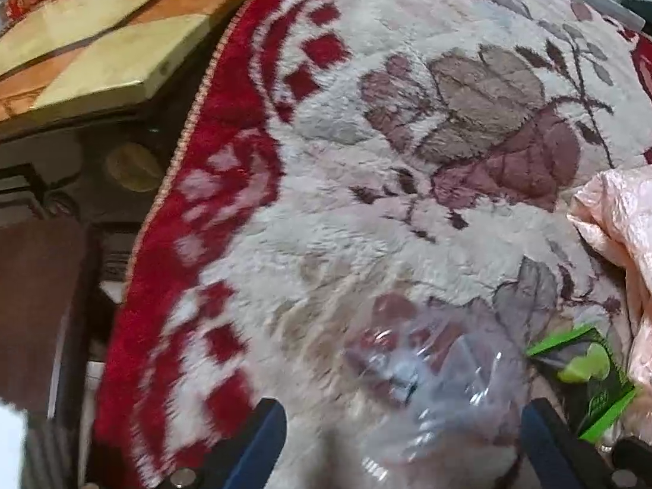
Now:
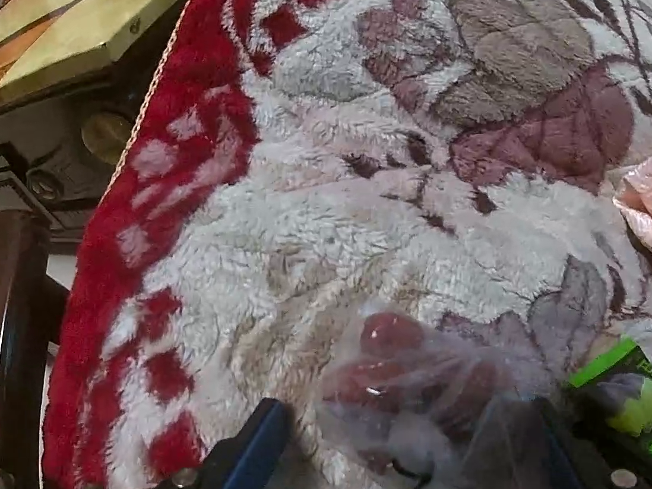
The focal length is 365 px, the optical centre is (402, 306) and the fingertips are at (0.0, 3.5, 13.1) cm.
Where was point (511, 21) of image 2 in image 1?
[477, 77]
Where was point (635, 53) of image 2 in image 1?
[580, 93]
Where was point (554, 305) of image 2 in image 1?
[513, 292]
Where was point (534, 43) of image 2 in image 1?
[495, 94]
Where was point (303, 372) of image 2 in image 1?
[331, 335]
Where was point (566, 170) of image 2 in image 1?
[525, 193]
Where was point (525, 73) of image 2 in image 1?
[488, 118]
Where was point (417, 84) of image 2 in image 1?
[406, 131]
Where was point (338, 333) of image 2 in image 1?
[354, 311]
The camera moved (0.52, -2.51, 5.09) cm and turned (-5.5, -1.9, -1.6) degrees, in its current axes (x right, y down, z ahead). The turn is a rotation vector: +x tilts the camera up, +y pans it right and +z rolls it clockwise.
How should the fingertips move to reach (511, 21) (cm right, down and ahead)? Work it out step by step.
Match in image 1: (477, 77)
Lens distortion: too large to triangulate
Depth ≈ 14.5 cm
Right of the camera ≈ 5.8 cm
Down from the camera ≈ -15.3 cm
Offset = (right, down, depth) - fingertips = (5.8, -15.3, 14.5) - (0.0, 3.5, 13.1) = (5.8, -18.8, 1.4) cm
Is that point where the fingertips would close? no
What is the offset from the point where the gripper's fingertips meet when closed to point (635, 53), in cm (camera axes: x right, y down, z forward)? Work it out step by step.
Match in image 1: (580, 93)
Lens distortion: too large to triangulate
Depth ≈ 15.3 cm
Right of the camera ≈ 14.6 cm
Down from the camera ≈ -15.9 cm
Offset = (right, down, depth) - fingertips = (14.6, -15.9, 15.3) - (0.0, 3.5, 13.1) = (14.6, -19.4, 2.2) cm
Is that point where the fingertips would close? no
